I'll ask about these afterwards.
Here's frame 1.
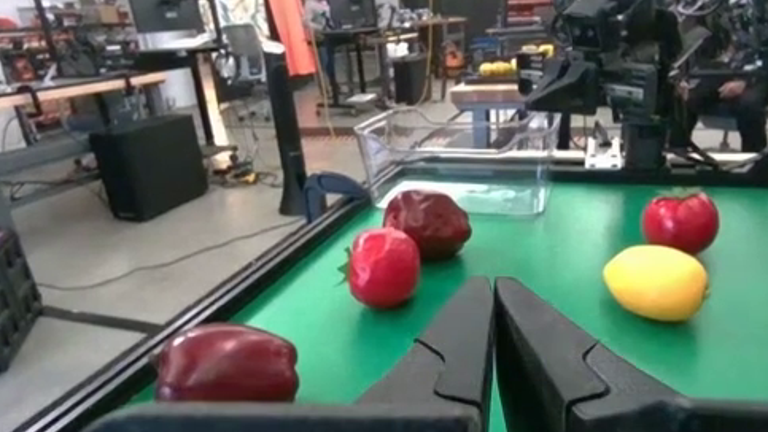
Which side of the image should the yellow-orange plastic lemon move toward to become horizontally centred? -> left
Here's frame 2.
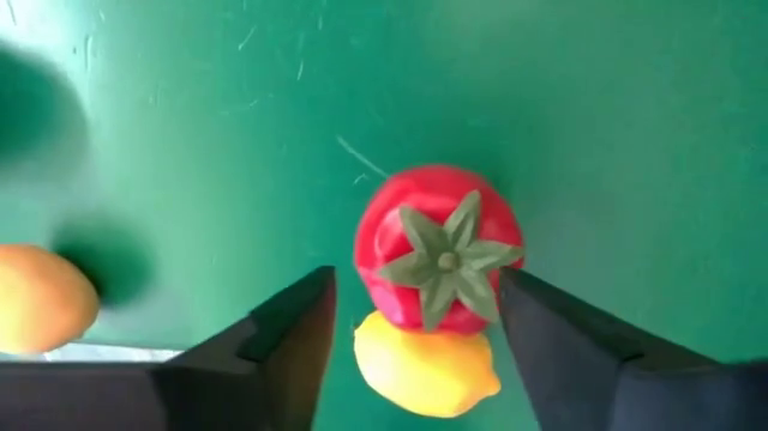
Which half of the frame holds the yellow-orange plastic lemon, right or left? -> left
